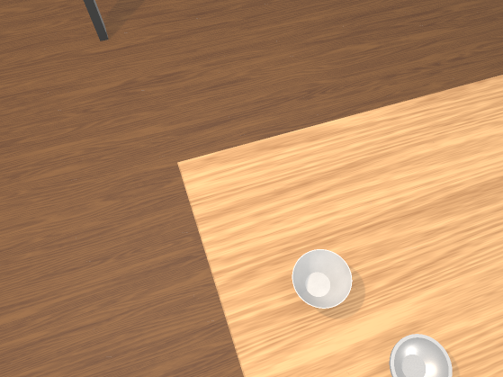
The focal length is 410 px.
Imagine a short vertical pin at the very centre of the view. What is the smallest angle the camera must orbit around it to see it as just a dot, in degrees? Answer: 27 deg.
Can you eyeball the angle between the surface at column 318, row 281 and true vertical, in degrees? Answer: 90 deg.
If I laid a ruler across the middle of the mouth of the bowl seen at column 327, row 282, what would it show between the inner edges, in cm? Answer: 8.5 cm.
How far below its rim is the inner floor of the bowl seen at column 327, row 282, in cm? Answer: 3.9 cm.
